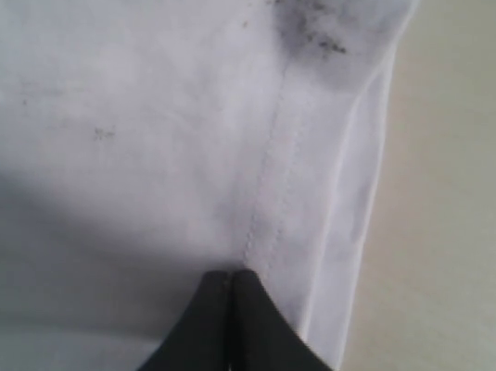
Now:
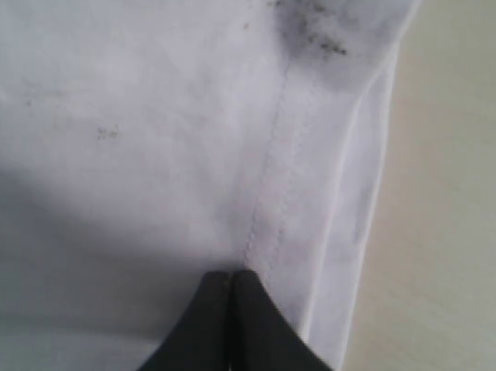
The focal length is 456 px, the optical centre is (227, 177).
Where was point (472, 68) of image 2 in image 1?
[458, 66]
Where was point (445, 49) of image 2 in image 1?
[431, 47]
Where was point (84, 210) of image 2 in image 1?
[73, 208]
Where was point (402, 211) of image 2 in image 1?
[390, 208]
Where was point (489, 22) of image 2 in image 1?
[475, 21]
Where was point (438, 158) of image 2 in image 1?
[425, 156]
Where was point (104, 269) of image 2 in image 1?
[93, 268]
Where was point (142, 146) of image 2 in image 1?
[130, 144]
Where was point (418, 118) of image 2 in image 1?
[405, 116]
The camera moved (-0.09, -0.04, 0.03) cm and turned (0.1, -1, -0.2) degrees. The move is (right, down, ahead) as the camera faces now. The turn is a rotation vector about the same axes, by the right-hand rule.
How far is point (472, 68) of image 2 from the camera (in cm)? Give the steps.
In image 1: (458, 66)
Lens distortion: small
With the camera's turn undone = (458, 66) rotated by (-0.1, 1, 0.2) degrees = (468, 67)
Parallax in x = 468 − 472 = -4 px, too small to triangulate
Depth by eye ≈ 13.0 cm
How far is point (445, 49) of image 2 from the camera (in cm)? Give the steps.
In image 1: (431, 47)
Lens distortion: small
With the camera's turn undone = (431, 47) rotated by (-0.1, 1, 0.2) degrees = (441, 48)
Parallax in x = 441 − 445 = -4 px, too small to triangulate
Depth by eye ≈ 13.0 cm
